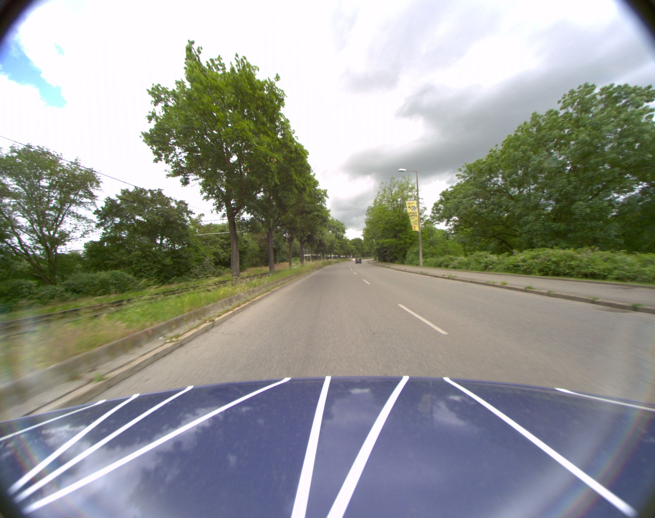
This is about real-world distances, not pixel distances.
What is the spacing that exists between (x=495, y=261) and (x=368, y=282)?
8951 millimetres

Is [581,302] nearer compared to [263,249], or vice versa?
[581,302]

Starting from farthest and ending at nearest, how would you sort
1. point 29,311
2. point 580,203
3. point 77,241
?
point 77,241, point 580,203, point 29,311

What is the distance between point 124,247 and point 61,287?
20.7 feet

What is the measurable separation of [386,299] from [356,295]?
1524 mm

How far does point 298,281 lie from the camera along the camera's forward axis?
18417mm

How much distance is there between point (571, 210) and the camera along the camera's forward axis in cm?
1754

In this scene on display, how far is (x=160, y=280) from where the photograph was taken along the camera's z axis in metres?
25.7

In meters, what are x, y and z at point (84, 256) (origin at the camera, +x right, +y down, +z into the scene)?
(-24.65, -0.48, 23.17)

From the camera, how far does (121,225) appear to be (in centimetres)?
2350

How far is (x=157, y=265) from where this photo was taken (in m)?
25.3

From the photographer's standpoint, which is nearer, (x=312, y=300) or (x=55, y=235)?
(x=312, y=300)

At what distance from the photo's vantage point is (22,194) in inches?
748

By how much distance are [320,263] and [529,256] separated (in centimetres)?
3177

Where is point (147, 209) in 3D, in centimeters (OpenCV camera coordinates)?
(-1998, -573, 2533)

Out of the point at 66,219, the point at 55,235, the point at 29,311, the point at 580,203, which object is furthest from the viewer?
the point at 66,219

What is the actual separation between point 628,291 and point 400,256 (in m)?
31.6

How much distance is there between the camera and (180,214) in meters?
29.9

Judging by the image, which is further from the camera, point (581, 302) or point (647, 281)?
point (647, 281)

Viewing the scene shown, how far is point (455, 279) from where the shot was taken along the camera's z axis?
13.4 m

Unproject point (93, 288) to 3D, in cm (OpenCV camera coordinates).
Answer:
(-1866, 212, 1824)

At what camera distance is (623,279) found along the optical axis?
8485 millimetres

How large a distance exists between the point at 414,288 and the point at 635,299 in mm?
6519
